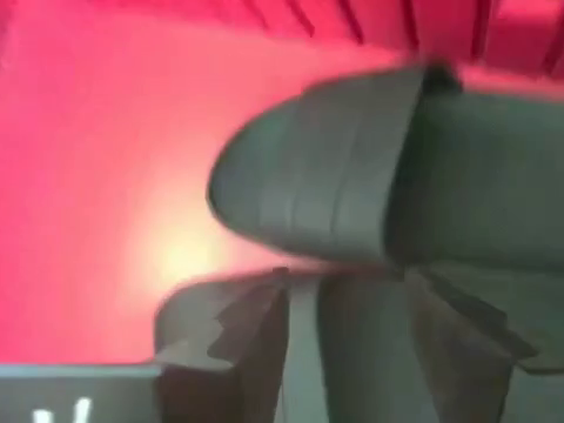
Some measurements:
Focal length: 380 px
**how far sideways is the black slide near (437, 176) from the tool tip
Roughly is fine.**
Right 5 centimeters.

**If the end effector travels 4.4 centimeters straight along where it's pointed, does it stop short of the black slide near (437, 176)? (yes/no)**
Yes.

